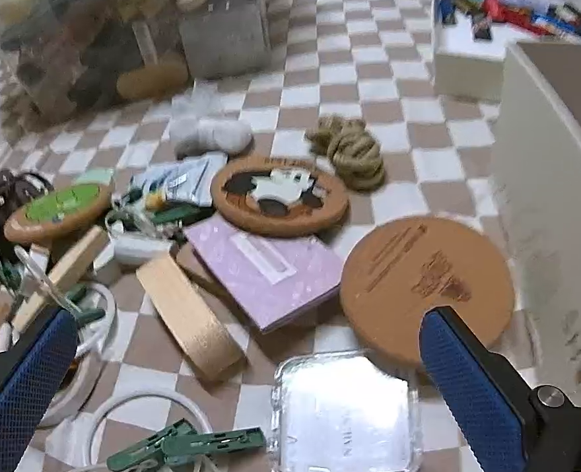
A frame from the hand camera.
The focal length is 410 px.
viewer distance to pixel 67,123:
45 centimeters
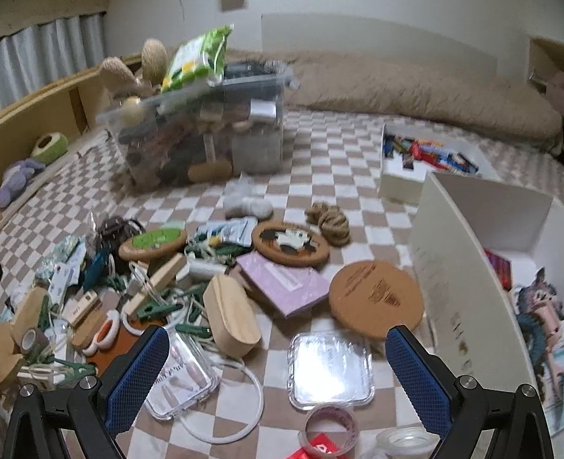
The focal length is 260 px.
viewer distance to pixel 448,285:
20 centimeters
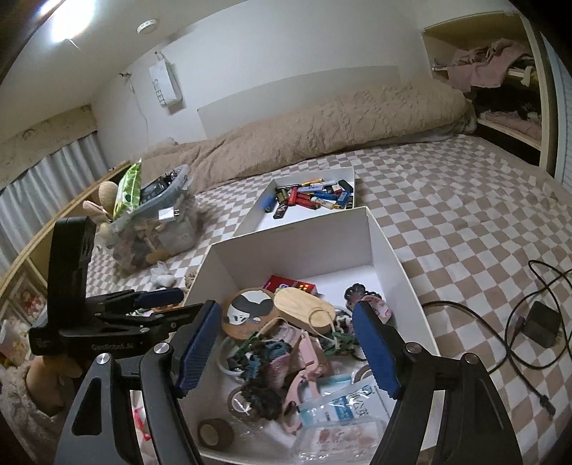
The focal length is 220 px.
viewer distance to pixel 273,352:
24 centimeters
